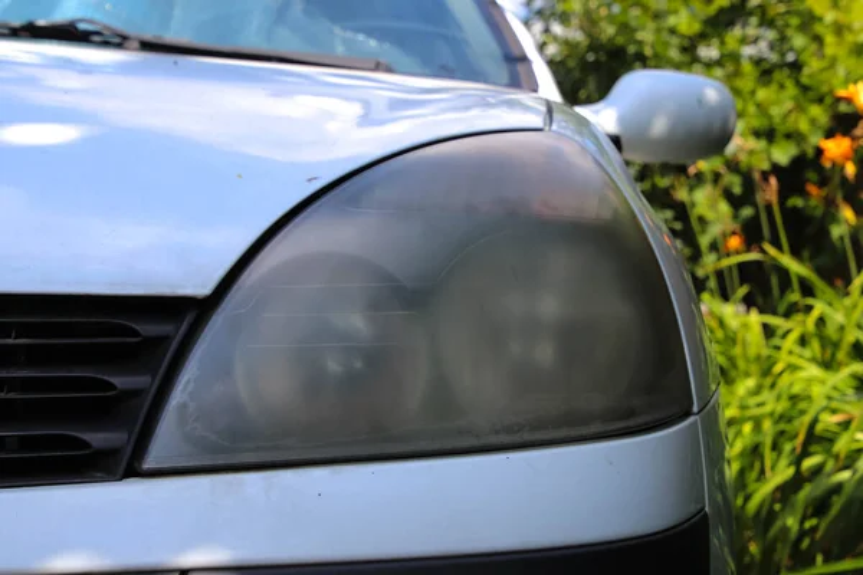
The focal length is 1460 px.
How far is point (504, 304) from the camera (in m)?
1.361
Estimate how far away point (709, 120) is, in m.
2.000
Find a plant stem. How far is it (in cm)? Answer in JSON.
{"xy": [767, 239], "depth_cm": 324.5}
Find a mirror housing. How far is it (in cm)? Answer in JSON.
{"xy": [666, 117], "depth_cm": 197.1}
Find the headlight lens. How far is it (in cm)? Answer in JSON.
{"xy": [437, 318], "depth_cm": 135.1}
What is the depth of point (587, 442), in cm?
135.2
